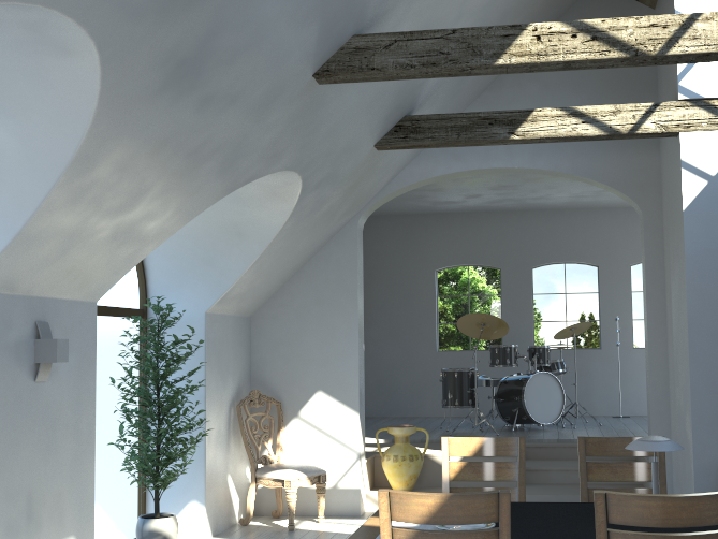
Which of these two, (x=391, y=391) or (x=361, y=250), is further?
(x=391, y=391)

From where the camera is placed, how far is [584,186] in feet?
38.0

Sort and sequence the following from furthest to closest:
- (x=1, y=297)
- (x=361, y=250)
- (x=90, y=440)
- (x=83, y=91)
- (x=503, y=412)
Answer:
(x=503, y=412), (x=361, y=250), (x=90, y=440), (x=1, y=297), (x=83, y=91)

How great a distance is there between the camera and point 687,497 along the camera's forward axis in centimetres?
311

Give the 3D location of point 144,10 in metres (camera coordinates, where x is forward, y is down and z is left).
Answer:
(3.89, -1.05, 0.86)

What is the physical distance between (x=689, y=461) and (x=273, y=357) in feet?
12.5

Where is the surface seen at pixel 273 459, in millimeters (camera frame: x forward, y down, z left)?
(8513, 1683, 759)

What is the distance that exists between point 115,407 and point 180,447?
69cm

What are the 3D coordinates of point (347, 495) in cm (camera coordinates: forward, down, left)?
(861, 204, 10)

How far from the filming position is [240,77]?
497cm

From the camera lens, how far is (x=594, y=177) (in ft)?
27.6

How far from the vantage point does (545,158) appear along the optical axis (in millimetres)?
8496

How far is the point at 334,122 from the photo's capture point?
21.3 feet

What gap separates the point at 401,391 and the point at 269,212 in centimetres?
690

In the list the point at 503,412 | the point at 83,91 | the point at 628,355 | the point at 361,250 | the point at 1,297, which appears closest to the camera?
the point at 83,91

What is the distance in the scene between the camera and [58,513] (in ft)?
17.8

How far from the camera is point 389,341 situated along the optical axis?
1387 centimetres

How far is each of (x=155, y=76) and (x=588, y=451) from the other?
9.68 feet

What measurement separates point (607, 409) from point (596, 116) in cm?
695

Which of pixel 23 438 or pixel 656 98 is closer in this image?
pixel 23 438

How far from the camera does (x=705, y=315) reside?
6911 millimetres

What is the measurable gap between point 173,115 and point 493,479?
2566 millimetres
